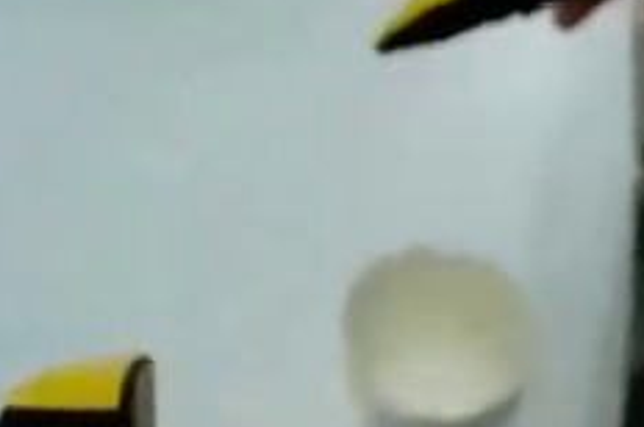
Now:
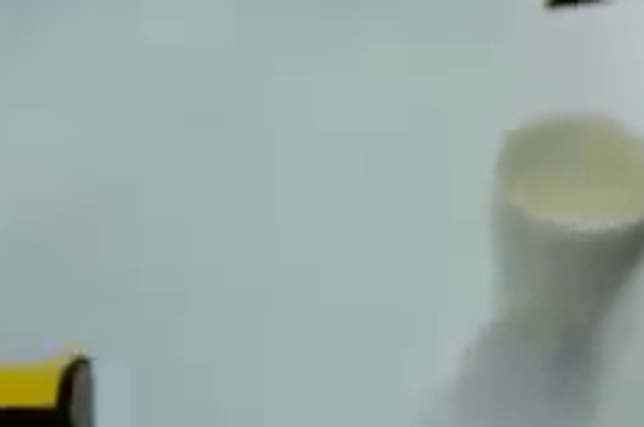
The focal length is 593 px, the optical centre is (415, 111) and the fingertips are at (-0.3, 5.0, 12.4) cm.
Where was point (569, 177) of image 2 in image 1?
[424, 325]
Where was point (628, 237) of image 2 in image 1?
[499, 410]
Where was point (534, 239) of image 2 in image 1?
[393, 417]
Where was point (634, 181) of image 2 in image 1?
[496, 342]
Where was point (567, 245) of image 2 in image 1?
[431, 423]
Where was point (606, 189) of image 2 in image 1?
[466, 354]
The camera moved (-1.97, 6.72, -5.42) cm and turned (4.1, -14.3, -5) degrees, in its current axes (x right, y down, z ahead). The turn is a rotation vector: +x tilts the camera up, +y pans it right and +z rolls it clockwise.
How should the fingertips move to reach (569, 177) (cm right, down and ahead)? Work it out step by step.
Match in image 1: (424, 325)
Lens distortion: small
With the camera's turn undone = (424, 325) rotated by (-4.1, 14.3, 5) degrees = (556, 389)
Parallax in y = 389 - 177 = 212 px
Pixels from centre = 389 - 111 = 278 px
Depth = (focal length * move down - pixels from centre * move ahead) / parallax = (593 * 6.72 - 278 * (-5.42)) / 212 = (3984.96 - (-1506.76)) / 212 = 5491.72 / 212 = 25.9 cm
Right of the camera: about 6.9 cm
Down from the camera: about 3.0 cm
From the fingertips = (right, down, depth) - fingertips = (6.9, 3.0, 25.9) - (-0.3, 5.0, 12.4) = (7.2, -2.0, 13.5) cm
Between the fingers? no
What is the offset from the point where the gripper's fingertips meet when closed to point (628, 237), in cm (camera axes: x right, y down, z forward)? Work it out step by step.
Match in image 1: (499, 410)
Lens distortion: too large to triangulate
Depth: about 21.8 cm
Right of the camera: about 8.3 cm
Down from the camera: about 4.9 cm
From the fingertips = (right, down, depth) - fingertips = (8.3, 4.9, 21.8) - (-0.3, 5.0, 12.4) = (8.6, -0.1, 9.4) cm
Between the fingers? no
